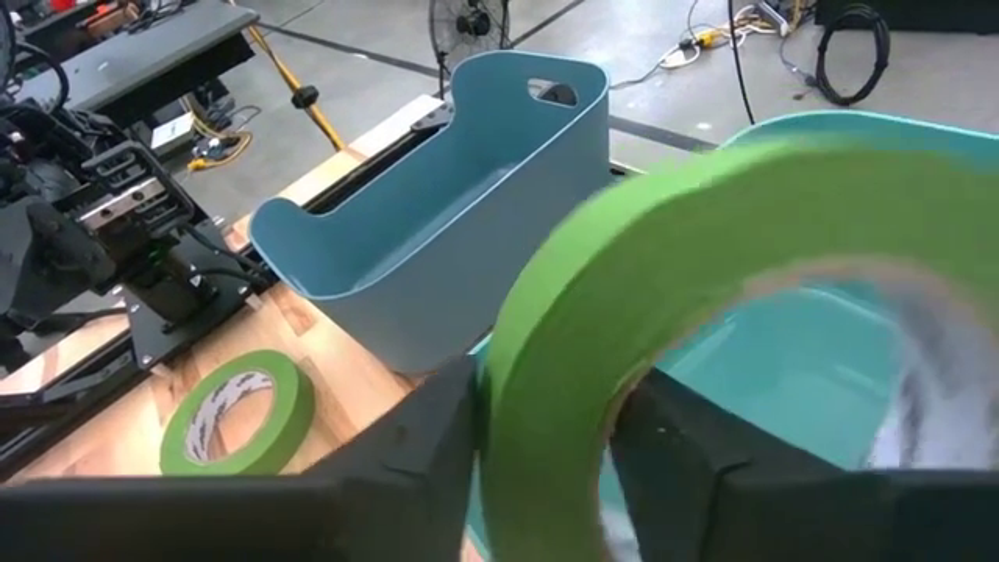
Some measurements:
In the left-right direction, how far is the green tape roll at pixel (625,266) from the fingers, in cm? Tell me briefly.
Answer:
1.0 centimeters to the right, more or less.
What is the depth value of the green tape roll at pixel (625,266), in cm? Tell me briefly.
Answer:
Its depth is about 7.9 centimeters.
